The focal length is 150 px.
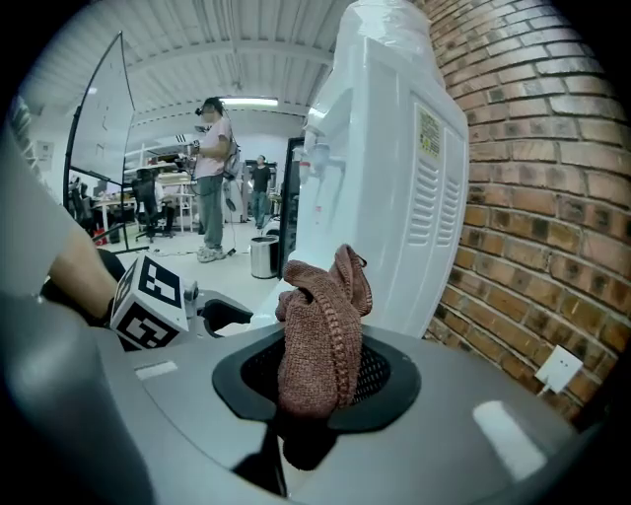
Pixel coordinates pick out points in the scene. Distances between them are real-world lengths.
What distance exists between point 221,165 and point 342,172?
4.833 feet

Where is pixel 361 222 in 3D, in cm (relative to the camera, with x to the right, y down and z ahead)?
(4.6, -2.7, 15.2)

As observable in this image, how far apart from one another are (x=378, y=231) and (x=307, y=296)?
117 mm

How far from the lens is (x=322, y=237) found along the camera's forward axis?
0.326 m

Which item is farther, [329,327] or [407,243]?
[407,243]

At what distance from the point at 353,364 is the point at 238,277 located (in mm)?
1262

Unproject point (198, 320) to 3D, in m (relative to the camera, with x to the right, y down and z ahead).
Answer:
(-0.144, 0.087, 0.140)

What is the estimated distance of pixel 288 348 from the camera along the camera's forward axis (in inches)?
2.67

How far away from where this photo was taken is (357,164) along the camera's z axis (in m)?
0.141

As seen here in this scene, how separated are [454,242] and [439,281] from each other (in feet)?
0.277

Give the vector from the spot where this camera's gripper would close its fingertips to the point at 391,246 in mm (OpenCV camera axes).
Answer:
(100, -55, 70)

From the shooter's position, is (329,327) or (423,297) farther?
(423,297)

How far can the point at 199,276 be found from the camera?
1.029 metres

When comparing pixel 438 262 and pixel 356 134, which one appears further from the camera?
pixel 438 262

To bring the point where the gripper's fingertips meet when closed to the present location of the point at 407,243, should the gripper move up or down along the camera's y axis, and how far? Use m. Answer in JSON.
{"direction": "up", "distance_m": 0.060}

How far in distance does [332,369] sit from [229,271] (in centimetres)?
139.4

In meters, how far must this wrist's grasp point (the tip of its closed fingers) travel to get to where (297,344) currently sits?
0.040

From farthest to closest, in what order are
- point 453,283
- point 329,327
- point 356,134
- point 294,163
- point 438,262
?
point 294,163 > point 453,283 > point 438,262 > point 356,134 > point 329,327

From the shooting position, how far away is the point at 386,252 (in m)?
0.176

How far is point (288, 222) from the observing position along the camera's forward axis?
101.3 cm

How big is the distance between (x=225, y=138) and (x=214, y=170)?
0.332 metres

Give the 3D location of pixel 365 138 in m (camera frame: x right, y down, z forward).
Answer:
(0.049, -0.113, 0.129)

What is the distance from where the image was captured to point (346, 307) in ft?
0.254

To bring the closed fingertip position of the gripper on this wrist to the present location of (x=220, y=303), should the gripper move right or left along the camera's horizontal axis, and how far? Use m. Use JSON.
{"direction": "left", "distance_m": 0.140}

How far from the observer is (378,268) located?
178 mm

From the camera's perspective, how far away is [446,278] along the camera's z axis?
25.7 centimetres

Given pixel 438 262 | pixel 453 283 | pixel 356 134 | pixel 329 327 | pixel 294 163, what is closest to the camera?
pixel 329 327
